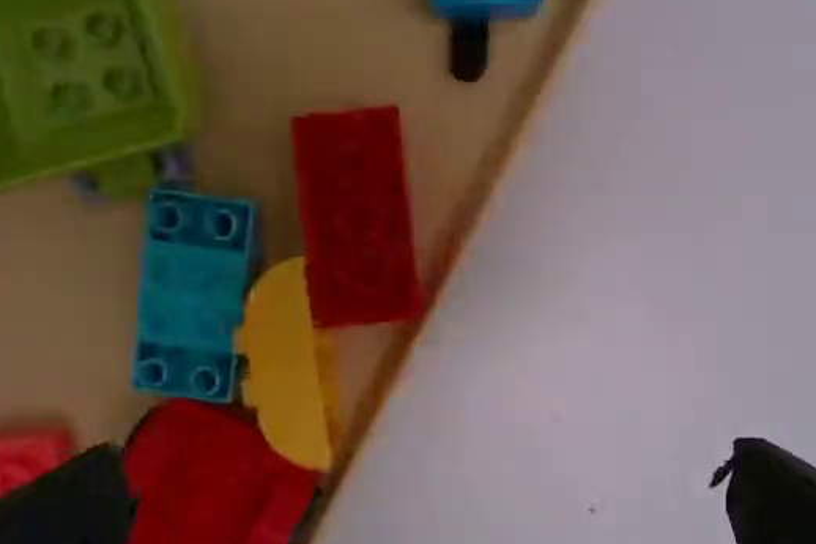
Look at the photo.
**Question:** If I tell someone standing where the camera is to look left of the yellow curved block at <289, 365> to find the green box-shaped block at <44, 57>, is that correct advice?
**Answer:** yes

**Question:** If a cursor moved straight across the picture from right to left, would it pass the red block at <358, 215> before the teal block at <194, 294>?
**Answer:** yes

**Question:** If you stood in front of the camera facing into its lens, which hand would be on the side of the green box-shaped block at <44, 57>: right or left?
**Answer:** right

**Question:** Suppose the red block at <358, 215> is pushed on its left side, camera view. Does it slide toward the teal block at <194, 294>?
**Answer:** no

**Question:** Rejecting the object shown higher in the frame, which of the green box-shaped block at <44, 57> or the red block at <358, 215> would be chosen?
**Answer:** the red block

